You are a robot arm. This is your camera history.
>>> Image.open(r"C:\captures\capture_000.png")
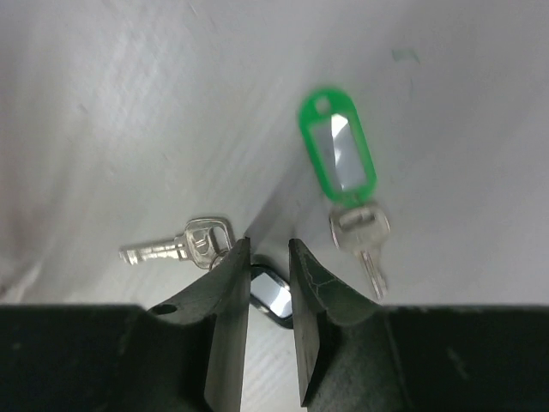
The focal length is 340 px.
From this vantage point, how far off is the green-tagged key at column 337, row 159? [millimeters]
roughly 134 millimeters
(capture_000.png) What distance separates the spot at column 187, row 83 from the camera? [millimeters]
roughly 121 millimeters
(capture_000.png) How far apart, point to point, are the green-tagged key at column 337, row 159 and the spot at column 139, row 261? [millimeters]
roughly 100 millimeters
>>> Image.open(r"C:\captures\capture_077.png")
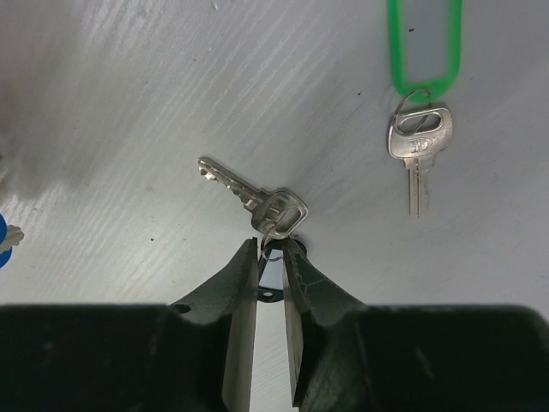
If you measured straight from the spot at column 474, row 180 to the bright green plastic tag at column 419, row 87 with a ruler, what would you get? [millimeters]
roughly 53 millimeters
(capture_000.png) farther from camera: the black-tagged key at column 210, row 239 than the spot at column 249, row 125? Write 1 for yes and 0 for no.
1
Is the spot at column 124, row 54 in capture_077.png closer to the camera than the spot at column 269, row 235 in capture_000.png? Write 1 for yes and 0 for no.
1
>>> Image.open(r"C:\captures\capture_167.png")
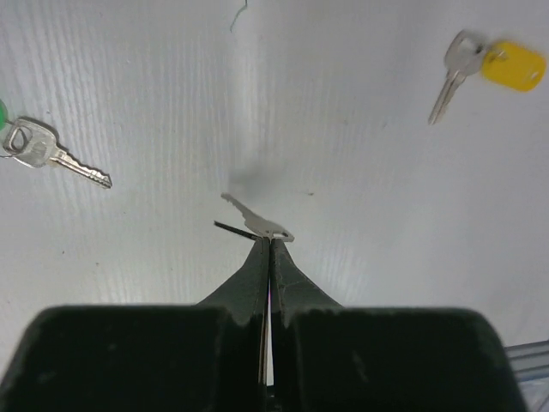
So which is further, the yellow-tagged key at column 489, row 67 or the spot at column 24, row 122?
the yellow-tagged key at column 489, row 67
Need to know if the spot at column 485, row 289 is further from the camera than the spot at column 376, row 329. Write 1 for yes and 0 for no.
1
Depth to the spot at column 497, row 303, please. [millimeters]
roughly 332 millimeters
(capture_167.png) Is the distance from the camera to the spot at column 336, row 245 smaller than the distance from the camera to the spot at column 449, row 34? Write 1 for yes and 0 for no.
0
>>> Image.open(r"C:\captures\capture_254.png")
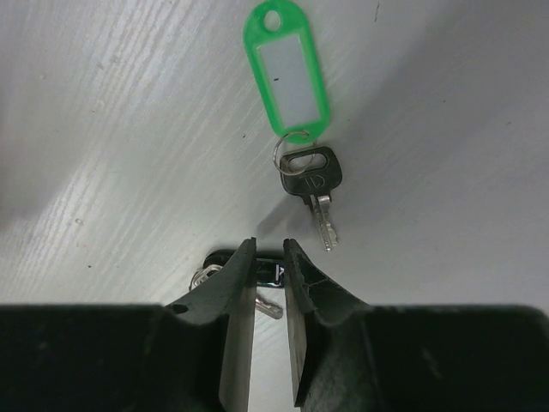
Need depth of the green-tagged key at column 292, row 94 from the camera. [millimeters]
roughly 119 millimeters
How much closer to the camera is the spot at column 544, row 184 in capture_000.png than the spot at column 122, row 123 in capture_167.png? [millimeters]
34 millimeters
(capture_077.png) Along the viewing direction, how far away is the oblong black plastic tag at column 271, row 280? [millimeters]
roughly 178 millimeters
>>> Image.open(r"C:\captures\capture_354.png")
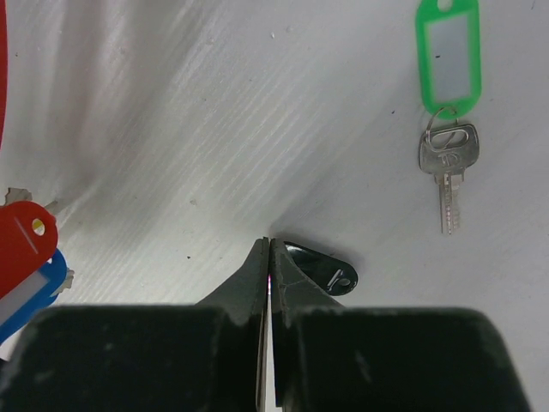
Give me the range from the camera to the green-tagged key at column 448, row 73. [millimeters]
roughly 131 millimeters
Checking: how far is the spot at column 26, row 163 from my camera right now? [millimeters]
roughly 143 millimeters
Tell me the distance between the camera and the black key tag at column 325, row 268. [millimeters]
roughly 161 millimeters
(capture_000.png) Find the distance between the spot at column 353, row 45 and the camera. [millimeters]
roughly 117 millimeters
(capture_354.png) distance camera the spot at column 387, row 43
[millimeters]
roughly 127 millimeters
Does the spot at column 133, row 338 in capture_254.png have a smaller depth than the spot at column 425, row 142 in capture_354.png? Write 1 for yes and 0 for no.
1
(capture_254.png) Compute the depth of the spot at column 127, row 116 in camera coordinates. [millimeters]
roughly 129 millimeters
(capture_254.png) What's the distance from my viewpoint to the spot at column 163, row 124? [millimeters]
roughly 130 millimeters
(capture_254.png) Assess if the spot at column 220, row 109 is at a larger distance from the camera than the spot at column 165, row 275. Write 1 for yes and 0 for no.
0
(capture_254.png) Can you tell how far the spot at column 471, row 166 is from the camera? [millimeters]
roughly 129 millimeters
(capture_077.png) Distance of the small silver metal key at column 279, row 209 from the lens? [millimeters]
roughly 151 millimeters
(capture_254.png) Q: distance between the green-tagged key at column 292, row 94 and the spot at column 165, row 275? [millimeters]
roughly 113 millimeters
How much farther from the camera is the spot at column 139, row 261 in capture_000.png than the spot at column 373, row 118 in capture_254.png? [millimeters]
31 millimeters
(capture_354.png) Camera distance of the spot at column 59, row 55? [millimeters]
roughly 127 millimeters
